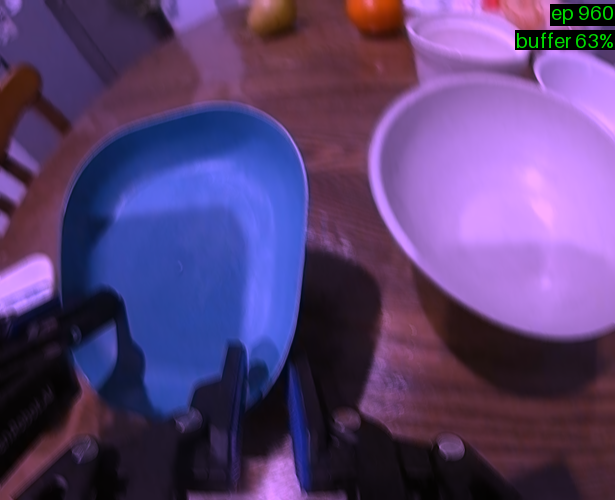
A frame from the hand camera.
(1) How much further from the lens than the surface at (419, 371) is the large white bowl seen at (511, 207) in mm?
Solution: 22 mm
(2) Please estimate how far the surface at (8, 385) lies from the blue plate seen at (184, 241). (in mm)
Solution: 101 mm
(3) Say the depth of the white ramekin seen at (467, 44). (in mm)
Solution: 205 mm
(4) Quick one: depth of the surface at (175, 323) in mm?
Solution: 142 mm
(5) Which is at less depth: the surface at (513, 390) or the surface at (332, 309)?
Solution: the surface at (513, 390)
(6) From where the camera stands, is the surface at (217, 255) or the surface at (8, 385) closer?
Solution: the surface at (8, 385)
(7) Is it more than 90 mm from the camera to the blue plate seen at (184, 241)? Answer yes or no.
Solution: yes
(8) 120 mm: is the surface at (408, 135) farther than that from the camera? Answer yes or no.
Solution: yes
